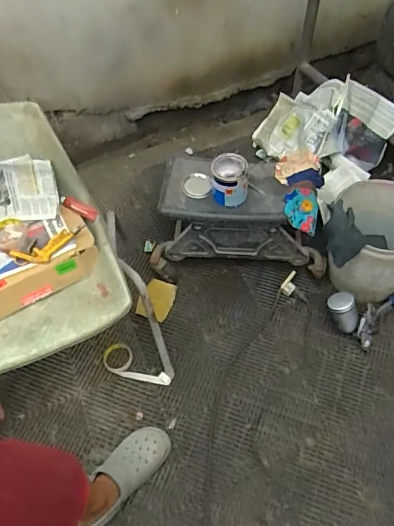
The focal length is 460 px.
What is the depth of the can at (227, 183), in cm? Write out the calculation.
Edge pixels: (229, 152), (229, 207)
Actual size across the line of sight ≈ 16.1 cm
Size in the image = 207 - 152 = 55 px
Distance = focal length × actual size / size in the image = 460 × 16.1 / 55 = 134.7 cm
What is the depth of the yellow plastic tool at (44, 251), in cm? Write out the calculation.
Edge pixels: (8, 255), (84, 227)
Actual size across the line of sight ≈ 20.1 cm
Size in the image = √((84 - 8)² + (255 - 227)²) = 81 px
Distance = focal length × actual size / size in the image = 460 × 20.1 / 81 = 114.1 cm
